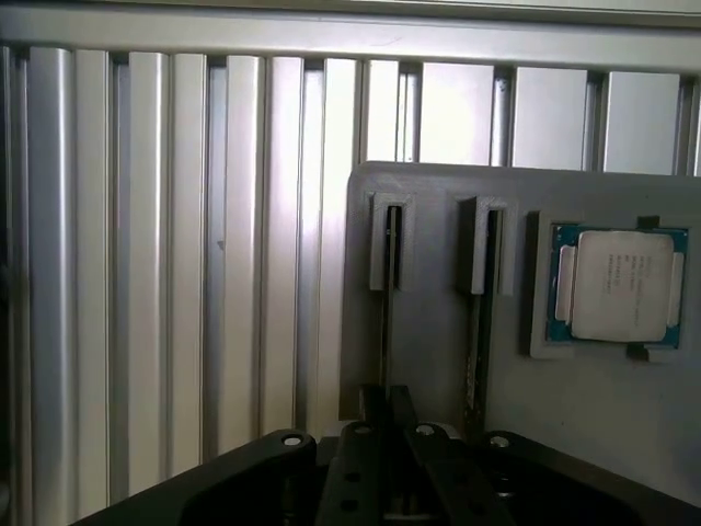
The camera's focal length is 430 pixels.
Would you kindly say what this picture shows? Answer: It shows a black gripper over a grey holder plate with a processor chip in it, on a ridged metal surface.
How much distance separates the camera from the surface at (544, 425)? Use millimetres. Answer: That's 178 millimetres.
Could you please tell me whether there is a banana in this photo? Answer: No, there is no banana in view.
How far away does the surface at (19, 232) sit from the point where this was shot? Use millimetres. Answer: 181 millimetres from the camera.
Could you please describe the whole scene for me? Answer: A silvery metal surface with long parallel grooves fills the background, and a grey plate lies on it at the right. The plate has two narrow upright slots and a recess holding a processor chip with a metal lid and a blue-green edge. The black jaws of a gripper reach in from the bottom of the view.
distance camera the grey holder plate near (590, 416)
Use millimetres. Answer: Its depth is about 178 millimetres.
